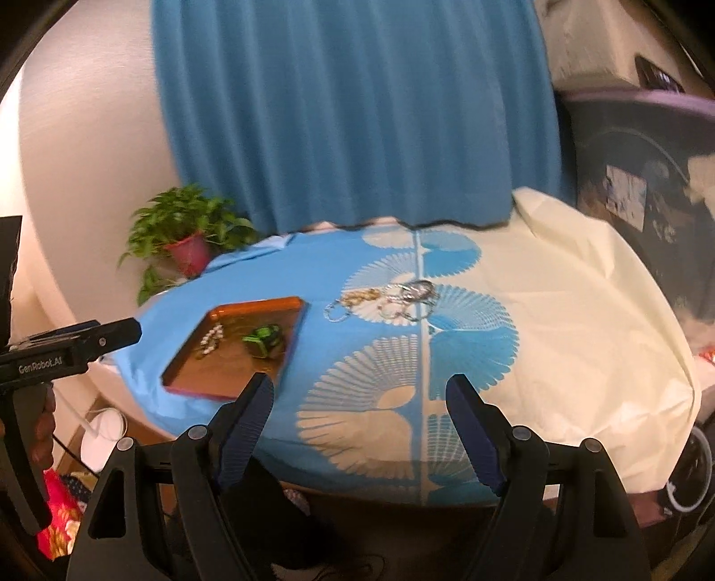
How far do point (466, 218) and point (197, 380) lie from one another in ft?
2.444

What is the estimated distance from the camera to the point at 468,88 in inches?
18.73

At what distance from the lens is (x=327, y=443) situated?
305 millimetres

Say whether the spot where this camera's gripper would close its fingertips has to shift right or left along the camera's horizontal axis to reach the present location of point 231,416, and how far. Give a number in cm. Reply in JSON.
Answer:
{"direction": "left", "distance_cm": 4.3}

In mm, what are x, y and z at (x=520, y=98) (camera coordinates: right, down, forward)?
(433, -547, 486)

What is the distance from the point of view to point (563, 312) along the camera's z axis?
387 mm

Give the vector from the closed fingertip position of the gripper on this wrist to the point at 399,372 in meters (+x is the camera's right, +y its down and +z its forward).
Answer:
(0.055, 0.058, 0.237)

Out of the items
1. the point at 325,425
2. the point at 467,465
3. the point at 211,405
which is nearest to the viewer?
the point at 467,465

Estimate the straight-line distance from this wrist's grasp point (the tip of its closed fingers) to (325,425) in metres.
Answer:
0.218

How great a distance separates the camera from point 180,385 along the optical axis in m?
0.404

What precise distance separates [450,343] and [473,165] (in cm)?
48.5

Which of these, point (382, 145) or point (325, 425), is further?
point (382, 145)

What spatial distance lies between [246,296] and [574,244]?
0.796 meters

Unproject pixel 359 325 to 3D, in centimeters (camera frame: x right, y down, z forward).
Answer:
(0.2, 3.8, 46.4)

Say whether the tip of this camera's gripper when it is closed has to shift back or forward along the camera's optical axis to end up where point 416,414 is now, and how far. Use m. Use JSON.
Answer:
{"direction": "forward", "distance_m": 0.176}

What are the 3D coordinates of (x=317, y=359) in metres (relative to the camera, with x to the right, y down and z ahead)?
(-0.062, 0.088, 0.413)

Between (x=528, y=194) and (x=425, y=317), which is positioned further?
(x=528, y=194)

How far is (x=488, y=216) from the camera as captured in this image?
665mm

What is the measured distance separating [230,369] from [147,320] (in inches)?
12.10

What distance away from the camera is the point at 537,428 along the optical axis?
24.6 centimetres

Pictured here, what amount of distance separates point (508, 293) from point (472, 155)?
374mm

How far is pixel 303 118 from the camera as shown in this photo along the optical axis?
2.224ft

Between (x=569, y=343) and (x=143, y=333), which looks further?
(x=143, y=333)

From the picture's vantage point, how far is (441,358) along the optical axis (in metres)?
0.372

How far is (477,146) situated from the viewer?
0.560 meters

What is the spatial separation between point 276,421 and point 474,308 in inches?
14.17

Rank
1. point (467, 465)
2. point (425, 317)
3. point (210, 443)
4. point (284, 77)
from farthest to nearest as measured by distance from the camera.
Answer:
point (284, 77)
point (425, 317)
point (467, 465)
point (210, 443)
